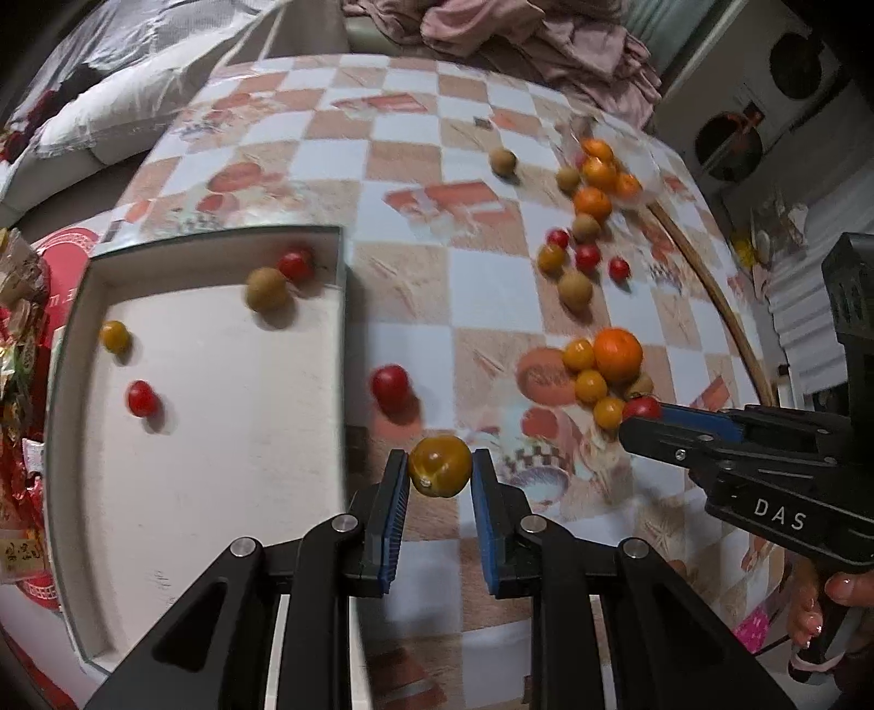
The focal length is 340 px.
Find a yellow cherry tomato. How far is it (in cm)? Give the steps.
Location: (440, 466)
Edge pixels: (408, 466), (471, 466)
Span in the image = 471 − 408 = 63 px
True span ≈ 2.2 cm
Distance from the camera = focal length × true span ÷ span in the image = 340 × 2.2 ÷ 63 = 11.9 cm
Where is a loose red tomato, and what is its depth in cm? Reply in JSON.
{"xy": [389, 385], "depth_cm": 17.3}
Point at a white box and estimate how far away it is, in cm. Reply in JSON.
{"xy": [339, 350], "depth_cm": 15.5}
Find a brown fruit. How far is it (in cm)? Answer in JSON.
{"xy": [266, 290], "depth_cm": 16.9}
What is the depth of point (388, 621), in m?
0.15
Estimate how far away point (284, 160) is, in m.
0.23
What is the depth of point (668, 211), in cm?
33.3
